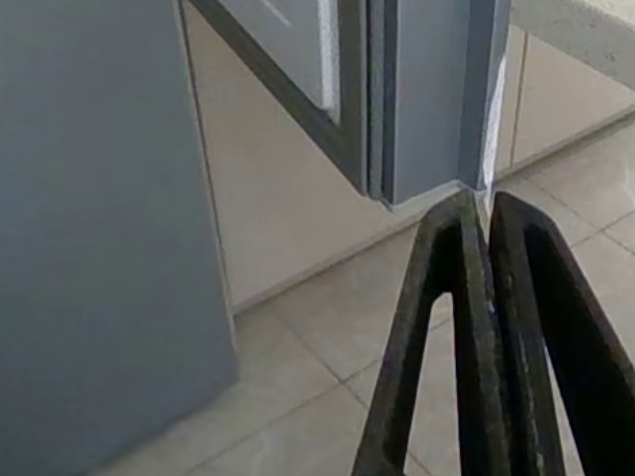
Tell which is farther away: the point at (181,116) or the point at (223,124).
The point at (223,124) is the more distant one.
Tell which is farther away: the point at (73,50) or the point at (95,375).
The point at (95,375) is the more distant one.
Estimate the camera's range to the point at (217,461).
Estimated at 47.2 inches.
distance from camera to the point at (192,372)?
47.2 inches from the camera.
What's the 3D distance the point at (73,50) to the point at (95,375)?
Around 17.2 inches.
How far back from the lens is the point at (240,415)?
Somewhere near 49.2 inches.
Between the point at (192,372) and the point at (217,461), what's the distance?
About 5.0 inches, straight-line.
